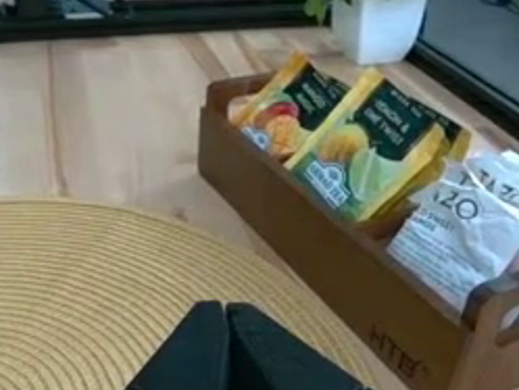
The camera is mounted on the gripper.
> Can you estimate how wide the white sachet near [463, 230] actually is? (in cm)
4.8 cm.
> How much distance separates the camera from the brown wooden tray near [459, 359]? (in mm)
277 mm.
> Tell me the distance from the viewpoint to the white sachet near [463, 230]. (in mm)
296 mm.
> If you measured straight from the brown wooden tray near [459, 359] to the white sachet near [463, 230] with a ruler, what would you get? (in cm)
5.7 cm.
